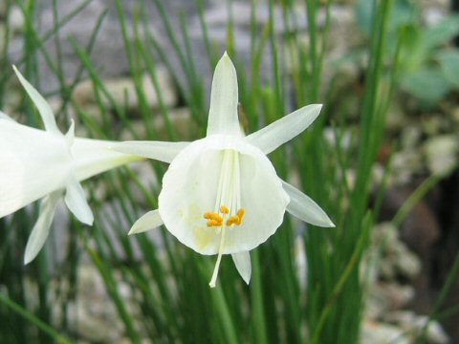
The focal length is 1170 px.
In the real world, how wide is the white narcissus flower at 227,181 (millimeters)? 38 mm
